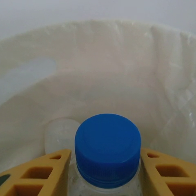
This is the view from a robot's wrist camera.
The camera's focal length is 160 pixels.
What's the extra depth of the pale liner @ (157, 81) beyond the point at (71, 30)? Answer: Subtracting the depth of the point at (71, 30) from that of the pale liner @ (157, 81) gives 2.3 cm.
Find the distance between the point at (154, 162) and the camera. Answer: The z-distance from the camera to the point at (154, 162) is 7.0 cm.
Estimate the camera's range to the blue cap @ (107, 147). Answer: From where the picture was taken, the blue cap @ (107, 147) is about 6.9 cm away.
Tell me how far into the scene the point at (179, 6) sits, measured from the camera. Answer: The depth of the point at (179, 6) is 41.3 cm.
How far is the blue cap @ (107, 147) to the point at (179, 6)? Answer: The segment joining the blue cap @ (107, 147) and the point at (179, 6) has a length of 48.5 cm.
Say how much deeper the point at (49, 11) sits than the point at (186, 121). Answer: How much farther the point at (49, 11) is than the point at (186, 121) from the camera: 15.6 cm.
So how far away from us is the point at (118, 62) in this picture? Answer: The estimated depth of the point at (118, 62) from the camera is 16.4 cm.
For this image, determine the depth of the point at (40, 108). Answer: In camera coordinates, the point at (40, 108) has a depth of 19.7 cm.
